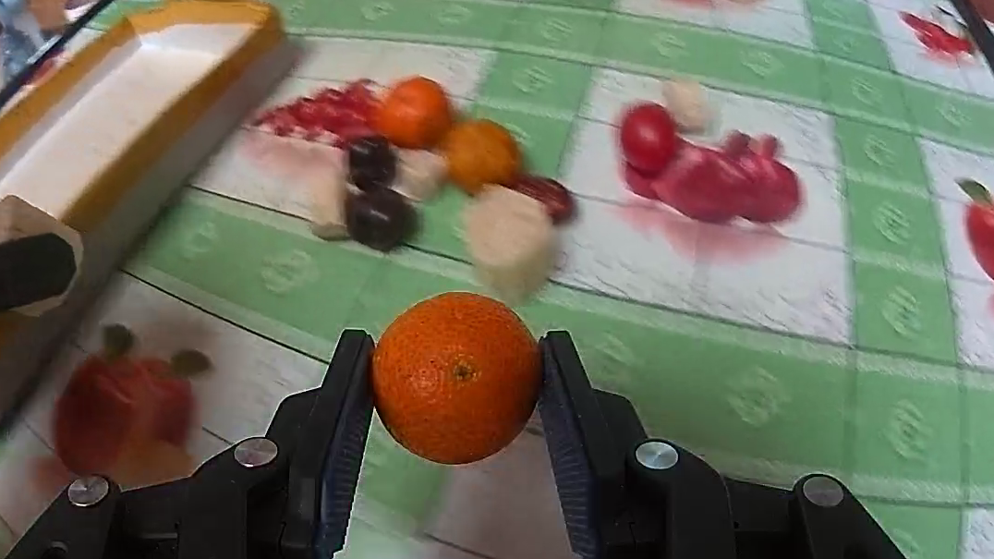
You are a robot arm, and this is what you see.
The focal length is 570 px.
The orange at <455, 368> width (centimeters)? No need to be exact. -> My estimate is 3 centimeters.
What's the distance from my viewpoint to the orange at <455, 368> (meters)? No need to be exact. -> Roughly 0.10 meters from the viewpoint.
